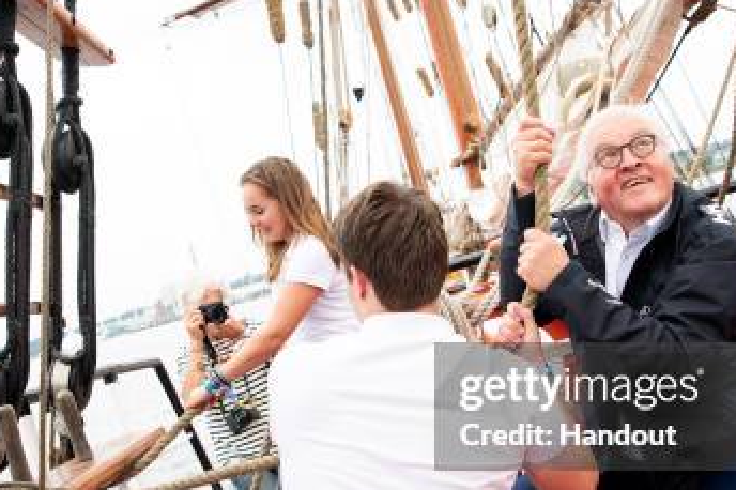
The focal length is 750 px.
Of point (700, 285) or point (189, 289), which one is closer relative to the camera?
point (700, 285)

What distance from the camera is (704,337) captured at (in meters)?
1.46

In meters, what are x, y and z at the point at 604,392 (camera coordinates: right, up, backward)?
(0.49, -0.31, -1.60)

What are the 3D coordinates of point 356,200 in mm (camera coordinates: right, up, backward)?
(-20, 71, -1192)

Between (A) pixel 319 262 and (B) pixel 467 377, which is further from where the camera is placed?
(A) pixel 319 262

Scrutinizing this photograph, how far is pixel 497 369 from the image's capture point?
124 centimetres

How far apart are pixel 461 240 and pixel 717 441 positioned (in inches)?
392

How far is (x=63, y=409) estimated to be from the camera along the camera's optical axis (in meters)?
1.73

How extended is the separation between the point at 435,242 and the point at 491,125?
266 inches

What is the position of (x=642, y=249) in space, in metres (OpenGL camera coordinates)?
(0.58, -0.01, -1.63)

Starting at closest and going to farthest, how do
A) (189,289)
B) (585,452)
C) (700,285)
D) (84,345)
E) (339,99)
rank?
(585,452), (700,285), (84,345), (189,289), (339,99)

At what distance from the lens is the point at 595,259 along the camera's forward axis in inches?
72.2

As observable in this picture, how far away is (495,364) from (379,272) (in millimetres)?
274

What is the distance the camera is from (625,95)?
5.04m

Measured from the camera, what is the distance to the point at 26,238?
193cm

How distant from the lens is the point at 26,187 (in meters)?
1.90

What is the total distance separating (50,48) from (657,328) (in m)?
1.19

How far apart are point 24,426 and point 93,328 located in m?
0.33

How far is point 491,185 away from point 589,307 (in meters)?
4.57

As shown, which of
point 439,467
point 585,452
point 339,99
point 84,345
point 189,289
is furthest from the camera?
point 339,99

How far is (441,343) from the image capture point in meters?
1.07

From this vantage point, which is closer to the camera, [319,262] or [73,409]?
[73,409]

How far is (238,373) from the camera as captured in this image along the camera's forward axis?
208cm
